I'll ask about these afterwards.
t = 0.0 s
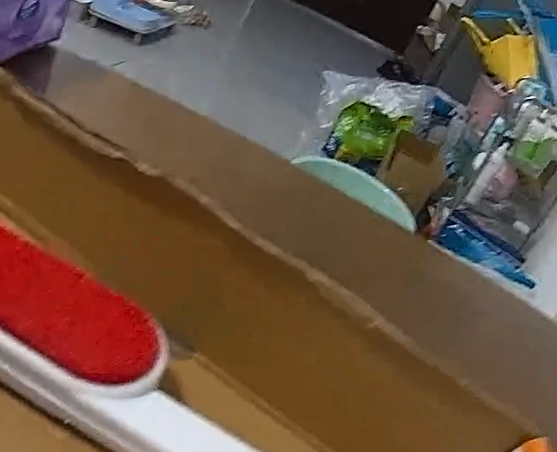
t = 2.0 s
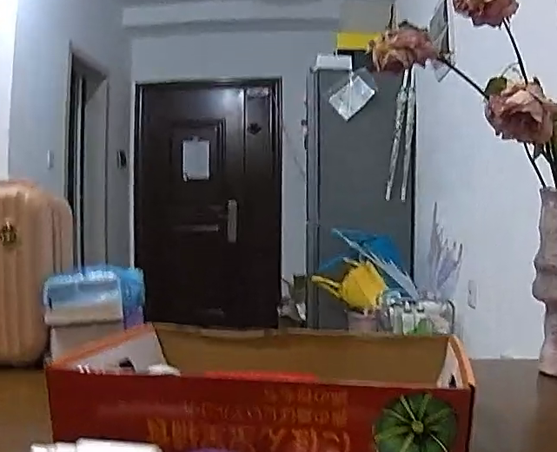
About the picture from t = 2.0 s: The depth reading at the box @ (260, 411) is forty-four centimetres.
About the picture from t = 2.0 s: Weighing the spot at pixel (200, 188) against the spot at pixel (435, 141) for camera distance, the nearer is the spot at pixel (435, 141).
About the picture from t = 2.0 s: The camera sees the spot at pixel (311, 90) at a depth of three hundred thirty-nine centimetres.
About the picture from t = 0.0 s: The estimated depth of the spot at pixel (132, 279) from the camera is twenty-seven centimetres.
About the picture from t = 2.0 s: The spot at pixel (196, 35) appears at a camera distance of five hundred fourteen centimetres.
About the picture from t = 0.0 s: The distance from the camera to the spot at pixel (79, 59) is forty-nine centimetres.
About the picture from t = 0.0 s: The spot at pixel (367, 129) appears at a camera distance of two hundred forty centimetres.
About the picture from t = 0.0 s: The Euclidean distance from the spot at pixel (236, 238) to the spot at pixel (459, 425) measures eleven centimetres.
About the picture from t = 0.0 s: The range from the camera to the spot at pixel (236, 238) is twenty-five centimetres.
